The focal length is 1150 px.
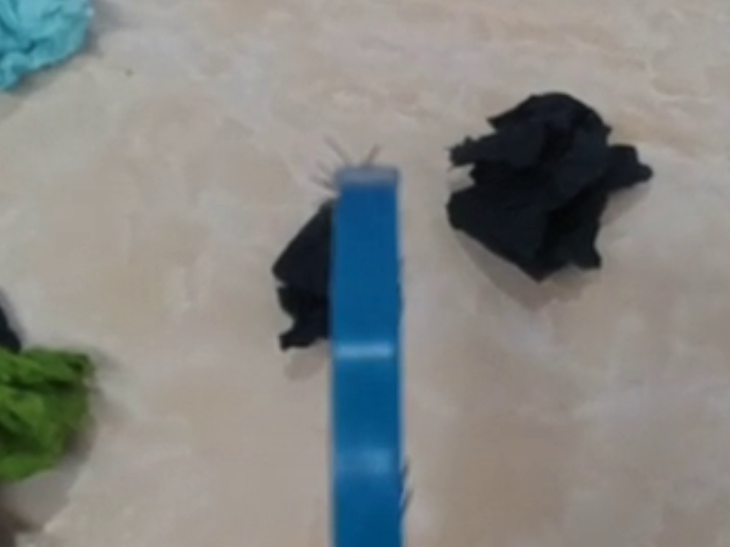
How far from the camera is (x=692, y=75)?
14.51 inches

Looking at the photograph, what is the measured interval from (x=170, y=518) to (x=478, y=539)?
0.250 feet

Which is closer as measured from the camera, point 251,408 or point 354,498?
point 354,498

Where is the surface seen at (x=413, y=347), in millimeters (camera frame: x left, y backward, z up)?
(-13, -305, -20)

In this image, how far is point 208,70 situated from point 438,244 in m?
0.09

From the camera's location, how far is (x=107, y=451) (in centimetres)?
27.9

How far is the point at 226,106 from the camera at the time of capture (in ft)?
1.10

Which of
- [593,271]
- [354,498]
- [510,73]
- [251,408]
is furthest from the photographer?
[510,73]

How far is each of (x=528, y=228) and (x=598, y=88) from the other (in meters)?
0.08

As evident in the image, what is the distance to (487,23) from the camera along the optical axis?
14.42 inches

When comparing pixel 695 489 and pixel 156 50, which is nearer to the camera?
pixel 695 489

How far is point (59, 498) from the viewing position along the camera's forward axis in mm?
271

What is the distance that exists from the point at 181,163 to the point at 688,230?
151mm

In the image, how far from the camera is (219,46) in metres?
0.35

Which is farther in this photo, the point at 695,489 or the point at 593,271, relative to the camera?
the point at 593,271

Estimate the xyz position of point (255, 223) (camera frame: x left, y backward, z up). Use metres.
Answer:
(0.030, -0.317, 0.014)

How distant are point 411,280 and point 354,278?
186 mm

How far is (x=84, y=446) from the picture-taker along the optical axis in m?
0.28

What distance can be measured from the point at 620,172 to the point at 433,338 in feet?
0.25

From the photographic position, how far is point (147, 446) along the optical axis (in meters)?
0.28

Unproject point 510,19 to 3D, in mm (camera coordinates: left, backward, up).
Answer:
(-47, -369, 83)

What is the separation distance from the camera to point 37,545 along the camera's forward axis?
0.867 ft

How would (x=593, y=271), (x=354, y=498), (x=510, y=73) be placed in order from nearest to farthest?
1. (x=354, y=498)
2. (x=593, y=271)
3. (x=510, y=73)
